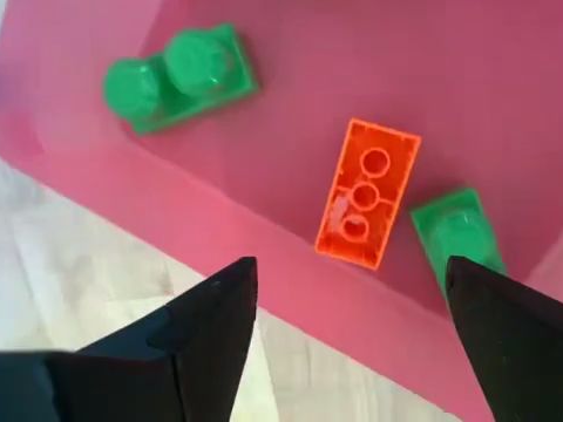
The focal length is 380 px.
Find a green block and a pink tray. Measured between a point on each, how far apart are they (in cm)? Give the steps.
Green block: pixel (164, 87), depth ≈ 16.6 cm
Pink tray: pixel (537, 87), depth ≈ 17.4 cm
Gap across the image ≈ 16.9 cm
Depth gap = 17.4 - 16.6 = 0.8 cm
Total distance = sqrt(gap across the image^2 + depth gap^2) = sqrt(16.9^2 + 0.8^2) = 16.9 cm
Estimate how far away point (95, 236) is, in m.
0.219
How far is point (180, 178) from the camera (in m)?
0.201
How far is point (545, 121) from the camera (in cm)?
17.7
